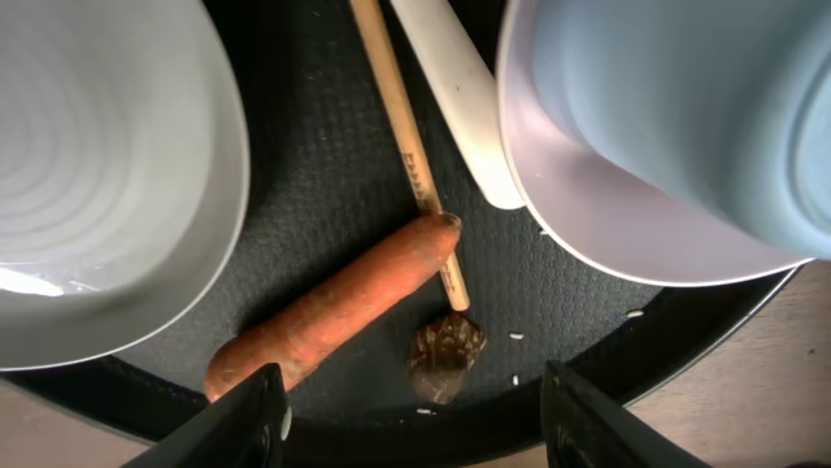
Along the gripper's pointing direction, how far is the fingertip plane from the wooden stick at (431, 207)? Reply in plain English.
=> Along where the gripper points, the separation between its tips and the wooden stick at (431, 207) is 73 millimeters.
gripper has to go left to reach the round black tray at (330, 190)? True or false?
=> true
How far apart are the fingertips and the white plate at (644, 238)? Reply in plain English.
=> Measured from the fingertips, the white plate at (644, 238) is 81 millimeters away.
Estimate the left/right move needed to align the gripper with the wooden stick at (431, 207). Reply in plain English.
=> Taken left-right from the claw, the wooden stick at (431, 207) is located 6 millimeters to the right.
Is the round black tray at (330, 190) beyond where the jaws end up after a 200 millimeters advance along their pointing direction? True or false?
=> false
